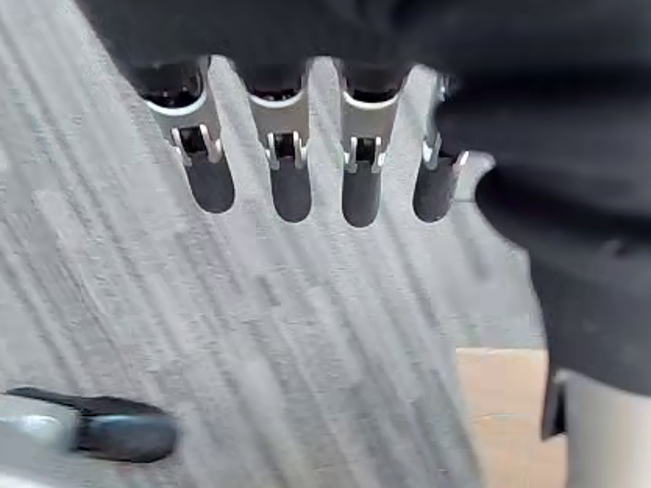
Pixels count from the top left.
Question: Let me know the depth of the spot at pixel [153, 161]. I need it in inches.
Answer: Estimated at 24.2 inches.

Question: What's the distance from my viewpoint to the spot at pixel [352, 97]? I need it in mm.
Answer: Close to 139 millimeters.

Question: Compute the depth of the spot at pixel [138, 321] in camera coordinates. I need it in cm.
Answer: That's 57.4 centimeters.

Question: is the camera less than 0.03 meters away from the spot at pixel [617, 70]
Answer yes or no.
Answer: no

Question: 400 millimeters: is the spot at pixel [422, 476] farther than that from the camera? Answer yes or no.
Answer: yes

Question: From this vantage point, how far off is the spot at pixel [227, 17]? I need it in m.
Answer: About 0.067 meters.

